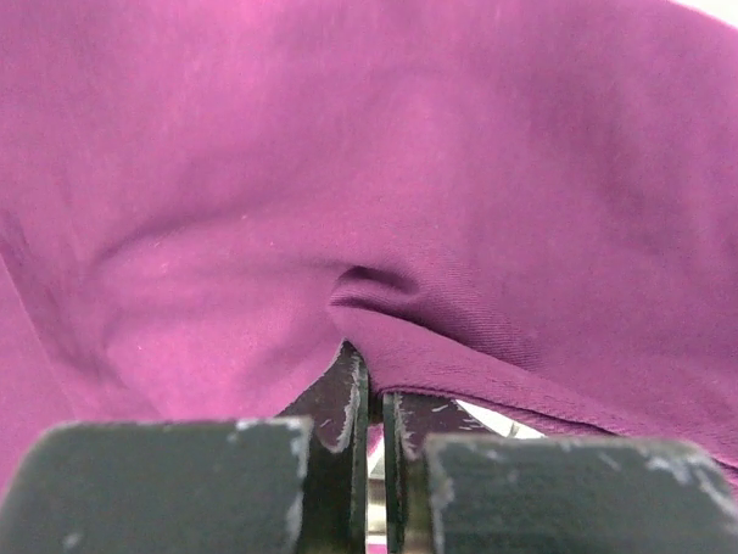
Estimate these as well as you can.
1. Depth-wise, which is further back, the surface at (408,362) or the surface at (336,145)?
The surface at (336,145)
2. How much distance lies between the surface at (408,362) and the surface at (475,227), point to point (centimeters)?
About 12 cm
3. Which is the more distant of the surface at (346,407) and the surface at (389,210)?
The surface at (389,210)
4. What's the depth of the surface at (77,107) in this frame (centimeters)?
About 22 cm
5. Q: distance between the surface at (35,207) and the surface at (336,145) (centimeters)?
About 14 cm
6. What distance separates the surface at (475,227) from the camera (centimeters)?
About 21 cm
